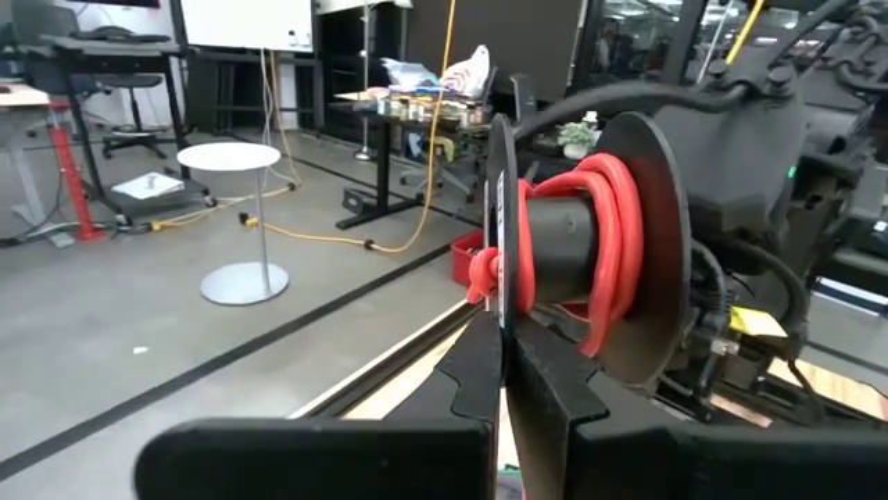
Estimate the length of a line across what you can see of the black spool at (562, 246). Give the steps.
Real span ≈ 3.0 cm
Endpoints: (562, 197), (562, 303)
Span in pixels = 303 - 197 = 106 px
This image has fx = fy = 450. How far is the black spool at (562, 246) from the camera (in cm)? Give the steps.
Depth = focal length * real span / span in pixels = 450 * 3.0 / 106 = 12.7 cm
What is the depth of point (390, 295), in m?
2.290
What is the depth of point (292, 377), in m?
1.690
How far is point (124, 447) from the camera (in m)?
1.347
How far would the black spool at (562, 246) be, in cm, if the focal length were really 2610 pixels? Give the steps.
Depth = focal length * real span / span in pixels = 2610 * 3.0 / 106 = 73.9 cm
